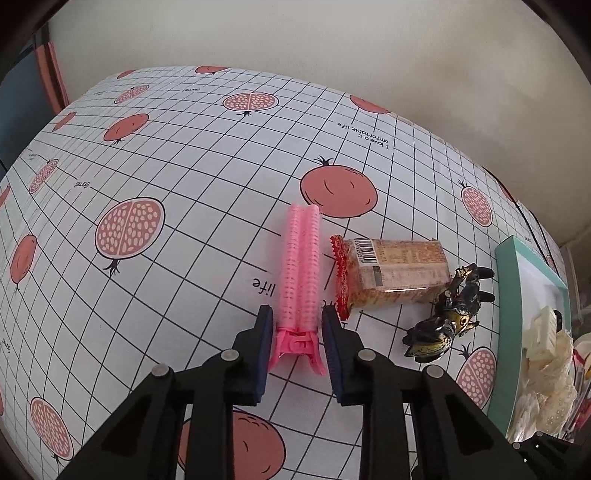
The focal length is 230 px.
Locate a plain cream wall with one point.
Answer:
[332,43]

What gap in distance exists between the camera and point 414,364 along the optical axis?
121 mm

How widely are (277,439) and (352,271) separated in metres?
0.109

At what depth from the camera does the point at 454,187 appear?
0.219 metres

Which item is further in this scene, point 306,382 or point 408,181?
point 408,181

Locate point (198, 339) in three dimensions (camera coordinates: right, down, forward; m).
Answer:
(-0.056, 0.056, 0.115)

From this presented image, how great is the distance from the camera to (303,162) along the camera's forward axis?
0.194m

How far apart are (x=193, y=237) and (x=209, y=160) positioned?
3.06 inches

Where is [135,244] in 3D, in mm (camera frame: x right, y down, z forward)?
(-116, 1, 137)

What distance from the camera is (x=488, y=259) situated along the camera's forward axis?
0.575 ft

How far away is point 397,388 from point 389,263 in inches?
3.27

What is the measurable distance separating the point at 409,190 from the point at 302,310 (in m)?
0.163

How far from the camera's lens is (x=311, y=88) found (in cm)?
28.1

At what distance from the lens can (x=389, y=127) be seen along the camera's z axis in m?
0.254

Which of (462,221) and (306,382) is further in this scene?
(462,221)

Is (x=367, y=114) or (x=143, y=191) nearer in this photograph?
(x=143, y=191)

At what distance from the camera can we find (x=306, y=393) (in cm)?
10.8

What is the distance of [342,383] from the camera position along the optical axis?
0.209 feet
